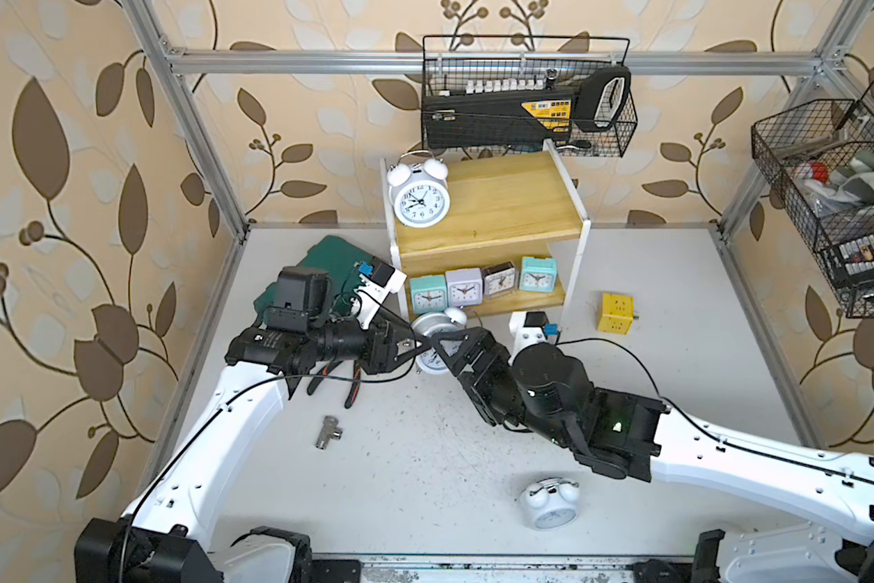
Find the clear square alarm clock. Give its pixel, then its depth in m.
(498, 281), 0.876 m
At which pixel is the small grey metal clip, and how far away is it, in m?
(330, 429), 0.899 m
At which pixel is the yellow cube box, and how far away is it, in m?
(616, 311), 1.010 m
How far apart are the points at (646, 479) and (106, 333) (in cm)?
78.6
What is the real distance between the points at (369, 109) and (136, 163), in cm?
42.7
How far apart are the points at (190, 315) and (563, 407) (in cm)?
80.6
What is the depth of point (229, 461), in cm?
46.9
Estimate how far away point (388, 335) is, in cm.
68.7
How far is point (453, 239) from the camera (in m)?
0.75
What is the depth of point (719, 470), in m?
0.47
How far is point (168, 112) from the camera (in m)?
0.99
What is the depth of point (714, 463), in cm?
48.3
